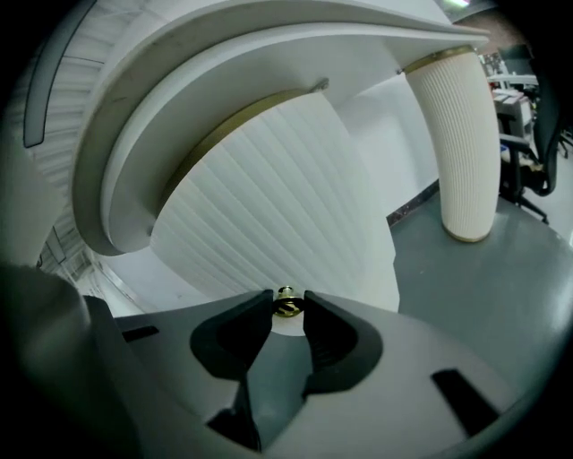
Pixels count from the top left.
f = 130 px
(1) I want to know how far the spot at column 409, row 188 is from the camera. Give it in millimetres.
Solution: 595 millimetres
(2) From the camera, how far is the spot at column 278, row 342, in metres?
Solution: 0.690 metres
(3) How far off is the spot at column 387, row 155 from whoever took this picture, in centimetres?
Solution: 52.4 centimetres
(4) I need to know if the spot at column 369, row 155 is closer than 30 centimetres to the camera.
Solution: nope
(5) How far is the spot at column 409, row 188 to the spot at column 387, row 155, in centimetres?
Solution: 25.4 centimetres
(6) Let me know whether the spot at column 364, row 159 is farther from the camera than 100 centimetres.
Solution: nope
